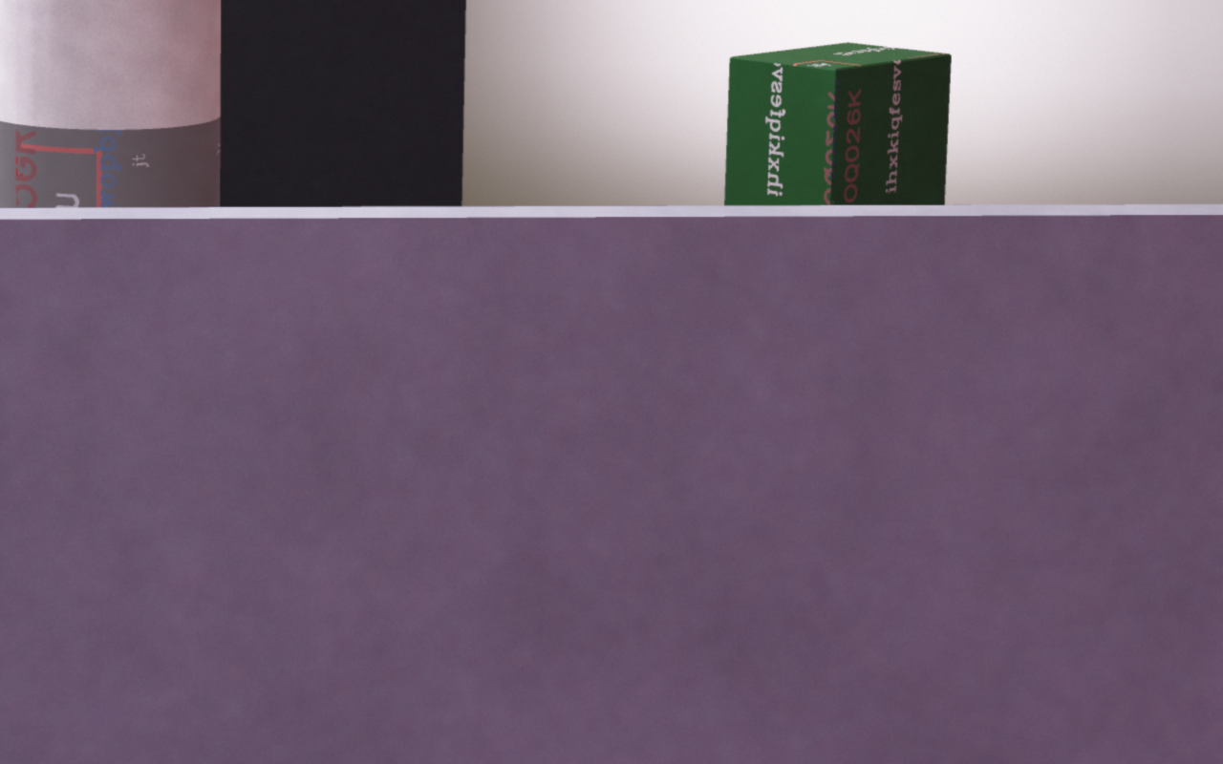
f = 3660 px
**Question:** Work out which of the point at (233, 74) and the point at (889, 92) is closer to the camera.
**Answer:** the point at (889, 92)

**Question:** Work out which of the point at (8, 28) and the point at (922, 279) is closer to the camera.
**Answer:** the point at (922, 279)

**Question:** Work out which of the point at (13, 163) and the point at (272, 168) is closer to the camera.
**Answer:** the point at (13, 163)

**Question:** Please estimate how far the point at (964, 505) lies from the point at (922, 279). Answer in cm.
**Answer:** 7 centimeters

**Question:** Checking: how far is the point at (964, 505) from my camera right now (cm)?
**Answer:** 112 centimeters

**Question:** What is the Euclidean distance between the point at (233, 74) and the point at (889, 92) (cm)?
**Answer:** 150 centimeters

